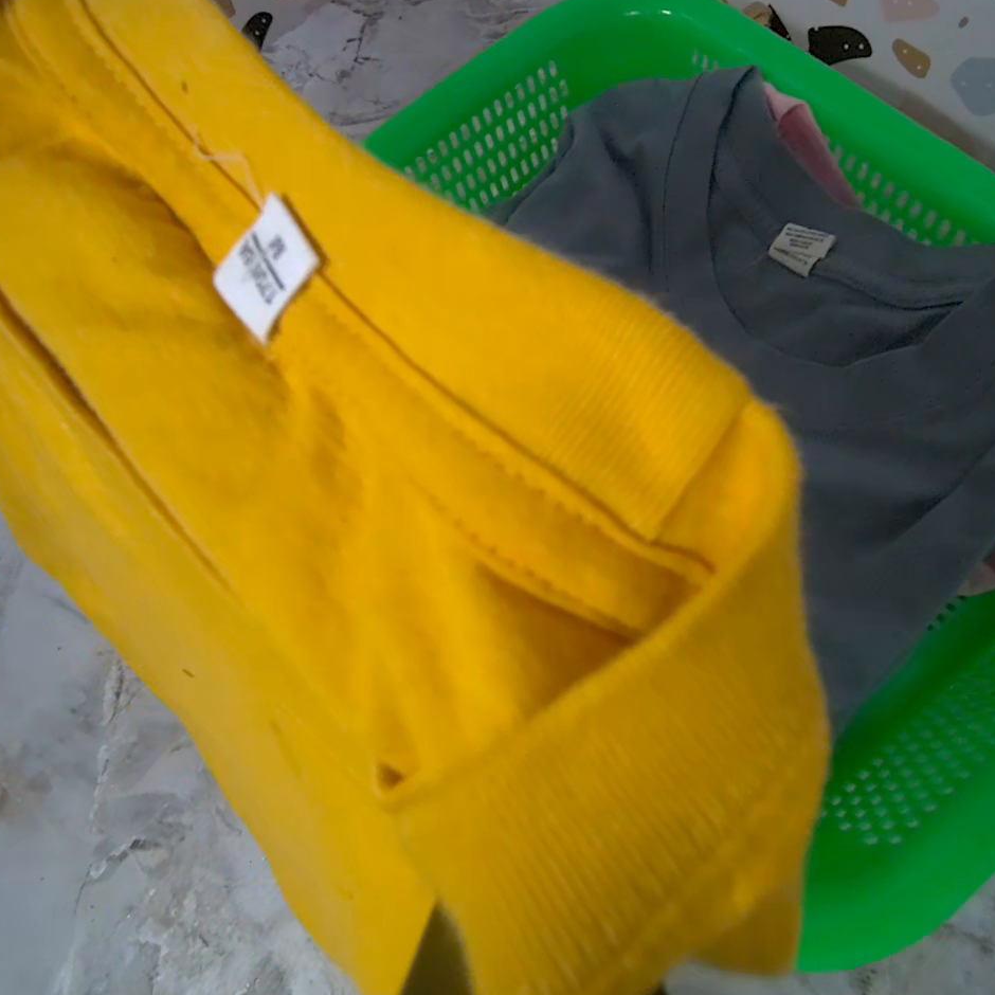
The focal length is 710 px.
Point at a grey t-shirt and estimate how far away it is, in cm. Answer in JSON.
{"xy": [935, 365], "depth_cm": 25.6}
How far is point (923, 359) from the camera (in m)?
0.259
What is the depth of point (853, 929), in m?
0.200
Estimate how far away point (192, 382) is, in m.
0.107
